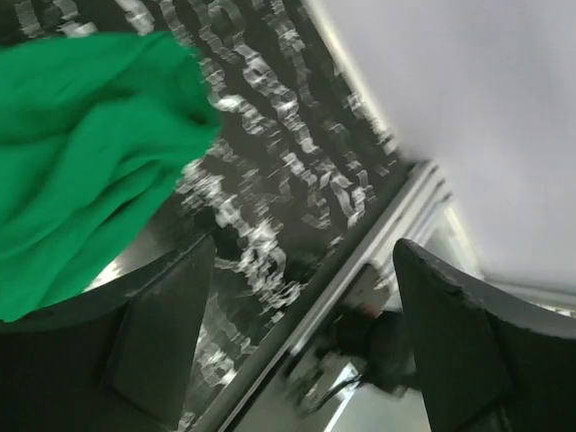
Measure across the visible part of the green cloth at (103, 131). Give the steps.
Real size: about 19.6 cm
Edge pixels: (103, 34), (103, 267)
Size in the image = 267 - 34 = 233 px
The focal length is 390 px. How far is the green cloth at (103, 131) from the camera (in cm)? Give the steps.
Distance = focal length * real size / size in the image = 390 * 19.6 / 233 = 32.8 cm
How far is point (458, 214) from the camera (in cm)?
69.5
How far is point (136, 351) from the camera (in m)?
0.083
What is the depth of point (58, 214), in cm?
30.1
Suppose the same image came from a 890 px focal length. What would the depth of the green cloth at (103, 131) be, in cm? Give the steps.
Distance = focal length * real size / size in the image = 890 * 19.6 / 233 = 74.9 cm
